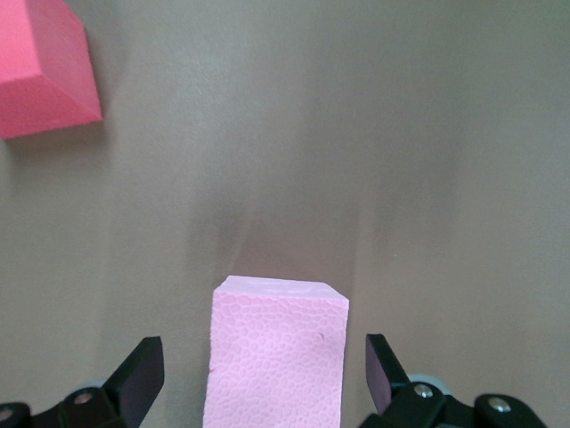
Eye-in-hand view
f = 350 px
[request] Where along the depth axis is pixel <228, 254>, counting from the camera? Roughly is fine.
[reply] 21 centimetres
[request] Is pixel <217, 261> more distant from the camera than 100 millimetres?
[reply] yes
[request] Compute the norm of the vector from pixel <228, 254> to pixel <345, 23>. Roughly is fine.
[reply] 17 centimetres
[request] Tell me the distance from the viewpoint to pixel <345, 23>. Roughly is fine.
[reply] 22 centimetres
